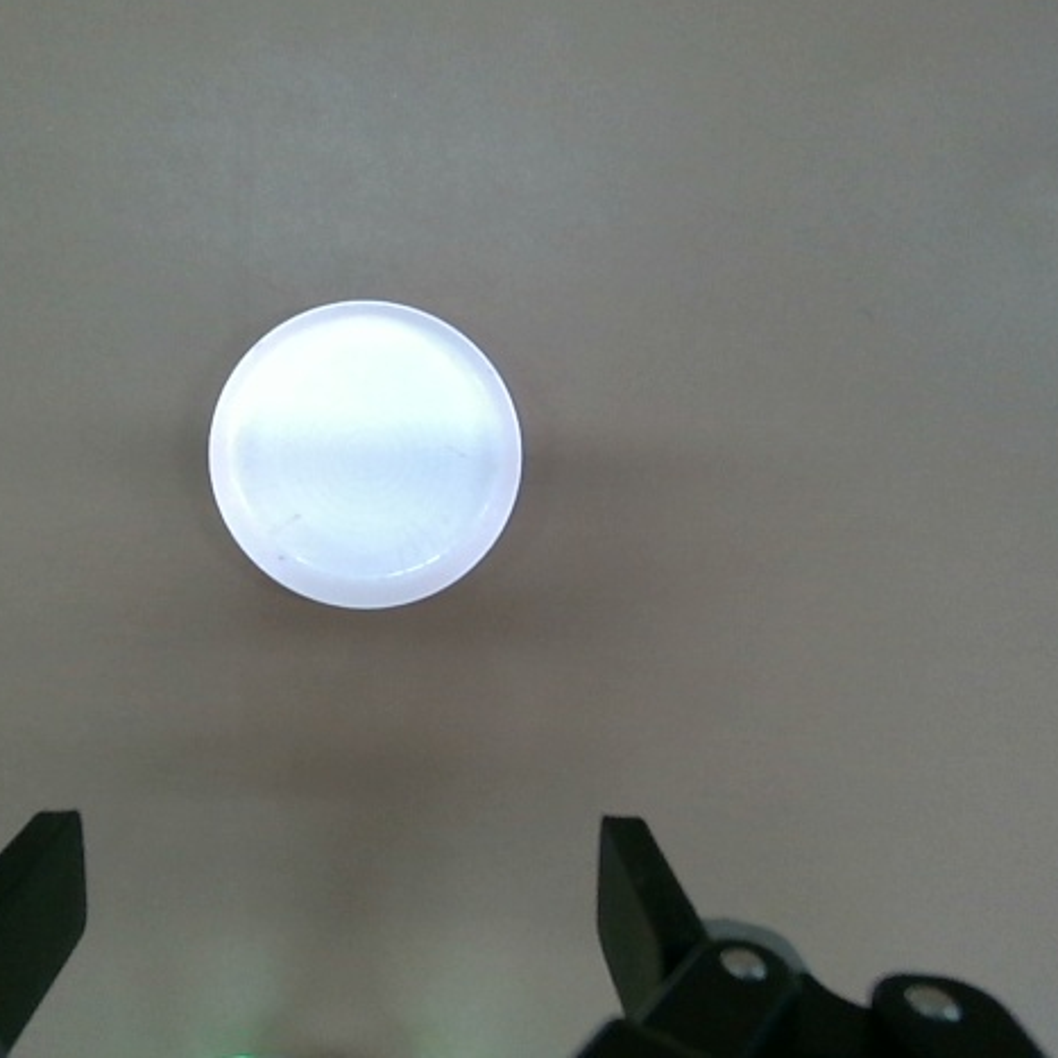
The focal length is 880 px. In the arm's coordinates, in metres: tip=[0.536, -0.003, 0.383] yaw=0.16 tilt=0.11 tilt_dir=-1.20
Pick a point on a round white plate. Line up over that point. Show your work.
Round white plate: pixel (365, 454)
Where the gripper would land: (370, 481)
Gap right in the picture ≈ -0.002 m
Gap up in the picture ≈ 0.017 m
Picture right, in the arm's axes = (cos(yaw), sin(yaw)) = (cos(0.16), sin(0.16)) = (0.987, 0.159)
Picture up, in the arm's axes = (-sin(yaw), cos(yaw)) = (-0.159, 0.987)
Move = gap right · picture right + gap up · picture up = -0.002 · (0.987, 0.159) + 0.017 · (-0.159, 0.987) = (-0.005, 0.016) m
Target = tip + move = (0.536, -0.003) + (-0.005, 0.016) = (0.531, 0.013) m
Distance to move = √((-0.005)² + 0.016²) = 0.017 m
Lined up to begin with (within 0.02 m)? 0.017 < 0.02, so yes
